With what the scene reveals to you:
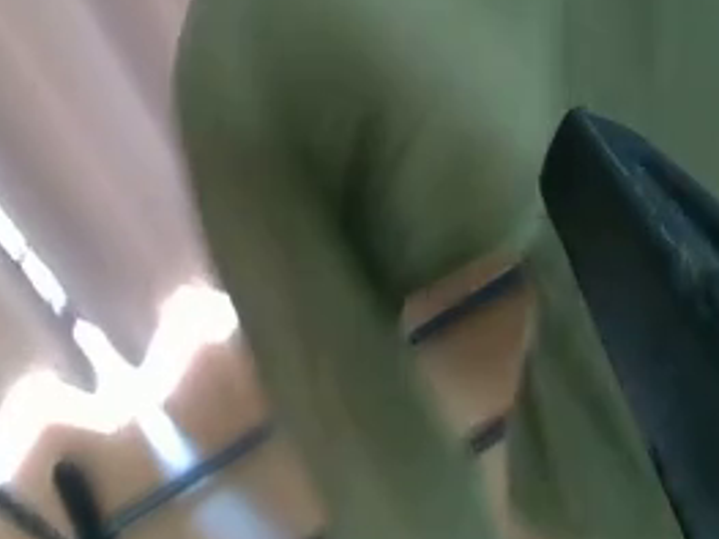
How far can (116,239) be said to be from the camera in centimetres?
108.5

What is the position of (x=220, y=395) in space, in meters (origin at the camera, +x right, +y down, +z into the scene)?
(-0.199, 0.176, 1.258)

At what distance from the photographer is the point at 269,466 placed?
1.18 meters

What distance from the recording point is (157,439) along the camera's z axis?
4.042 ft

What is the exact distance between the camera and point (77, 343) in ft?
3.79

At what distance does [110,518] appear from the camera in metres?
1.17

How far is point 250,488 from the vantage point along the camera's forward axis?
1.17 m

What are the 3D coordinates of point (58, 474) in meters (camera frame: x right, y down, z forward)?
(-0.418, 0.288, 1.208)

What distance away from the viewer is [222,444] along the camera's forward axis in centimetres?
121.8

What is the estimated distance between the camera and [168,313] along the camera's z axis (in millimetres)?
1266

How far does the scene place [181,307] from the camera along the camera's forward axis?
1270 millimetres

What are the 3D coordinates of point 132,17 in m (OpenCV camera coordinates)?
(-0.233, -0.260, 0.879)
